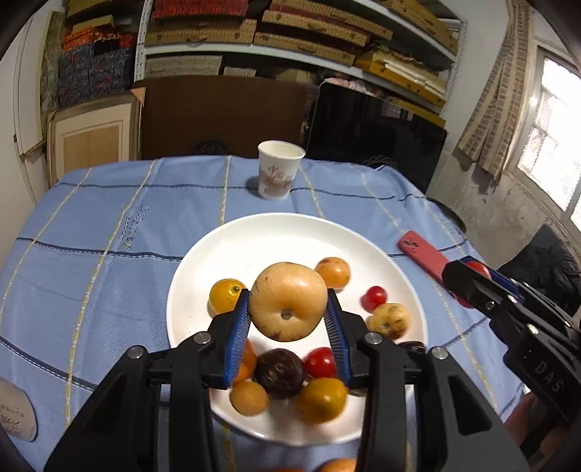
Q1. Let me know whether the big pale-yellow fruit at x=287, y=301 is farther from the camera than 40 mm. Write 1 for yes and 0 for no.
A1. 1

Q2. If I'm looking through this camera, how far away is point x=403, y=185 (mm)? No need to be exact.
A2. Roughly 520 mm.

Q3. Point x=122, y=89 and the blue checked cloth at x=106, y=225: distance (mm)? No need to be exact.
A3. I get 1078 mm.

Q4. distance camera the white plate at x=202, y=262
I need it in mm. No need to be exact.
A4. Roughly 212 mm.

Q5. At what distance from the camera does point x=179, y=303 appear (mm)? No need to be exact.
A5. 169 mm.

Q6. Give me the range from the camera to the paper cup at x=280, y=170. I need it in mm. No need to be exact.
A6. About 330 mm from the camera.

